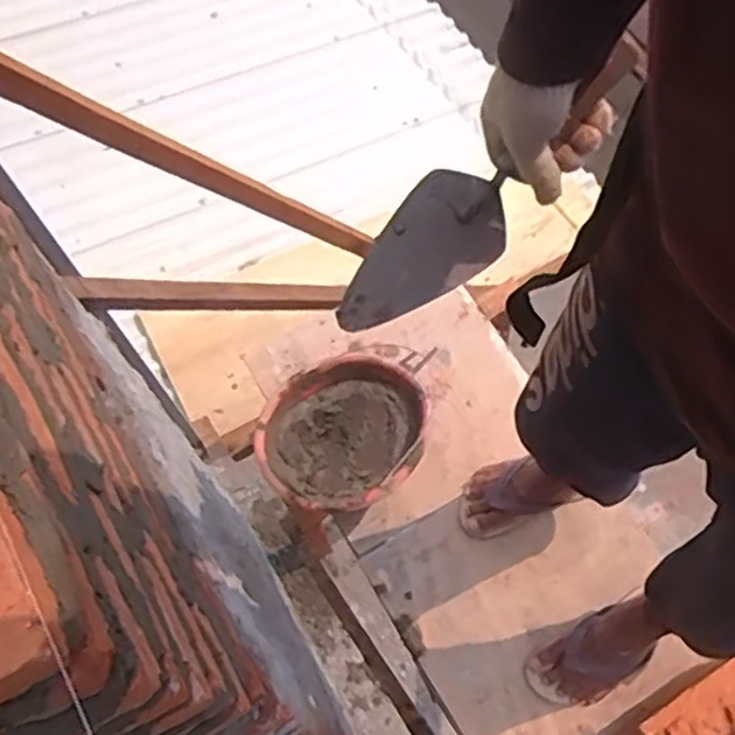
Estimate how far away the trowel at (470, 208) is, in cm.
65.2
